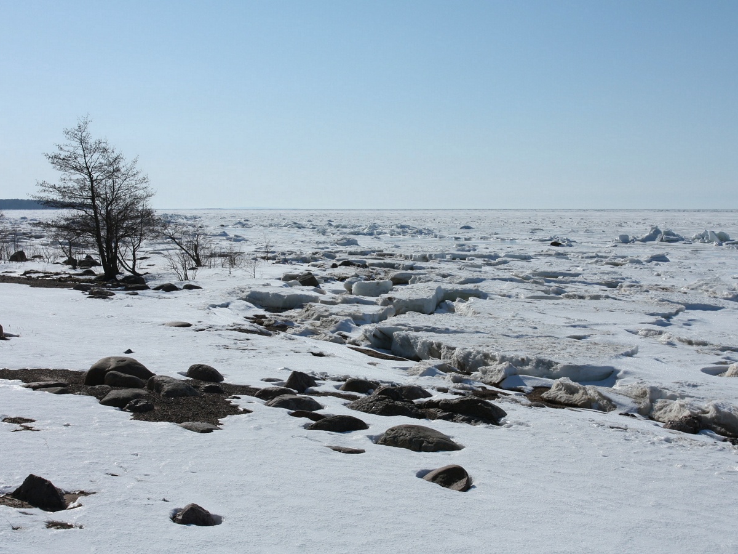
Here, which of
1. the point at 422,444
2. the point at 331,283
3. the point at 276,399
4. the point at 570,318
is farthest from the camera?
the point at 331,283

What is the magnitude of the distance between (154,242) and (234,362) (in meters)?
26.3

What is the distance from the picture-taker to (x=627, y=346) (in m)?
10.2

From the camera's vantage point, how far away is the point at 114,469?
4025 millimetres

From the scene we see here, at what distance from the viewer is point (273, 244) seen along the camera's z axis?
34.6 metres

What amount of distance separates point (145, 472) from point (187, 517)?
83 cm

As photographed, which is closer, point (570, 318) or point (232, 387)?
point (232, 387)

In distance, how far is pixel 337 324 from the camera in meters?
12.4

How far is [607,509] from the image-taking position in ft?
14.1

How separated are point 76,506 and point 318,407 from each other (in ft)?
10.6

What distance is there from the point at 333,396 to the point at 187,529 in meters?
3.85

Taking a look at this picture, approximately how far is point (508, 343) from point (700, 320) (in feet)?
17.7

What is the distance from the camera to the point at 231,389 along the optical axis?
276 inches

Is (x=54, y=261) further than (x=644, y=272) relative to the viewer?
Yes

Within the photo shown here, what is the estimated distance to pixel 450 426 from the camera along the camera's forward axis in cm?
621

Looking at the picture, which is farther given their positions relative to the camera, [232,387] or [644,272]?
[644,272]

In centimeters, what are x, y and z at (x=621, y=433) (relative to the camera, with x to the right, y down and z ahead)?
(269, 167, 624)

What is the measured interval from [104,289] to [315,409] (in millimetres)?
11932

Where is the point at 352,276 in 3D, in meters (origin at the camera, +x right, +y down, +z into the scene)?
(-0.55, -0.01, 19.52)

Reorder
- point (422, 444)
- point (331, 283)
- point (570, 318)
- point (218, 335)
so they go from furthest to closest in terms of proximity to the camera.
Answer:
point (331, 283) > point (570, 318) > point (218, 335) > point (422, 444)

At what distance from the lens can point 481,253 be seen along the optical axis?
26.1 metres

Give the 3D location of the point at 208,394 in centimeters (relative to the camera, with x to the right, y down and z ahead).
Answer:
(-181, 133, 658)

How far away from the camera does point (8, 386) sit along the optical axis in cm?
596
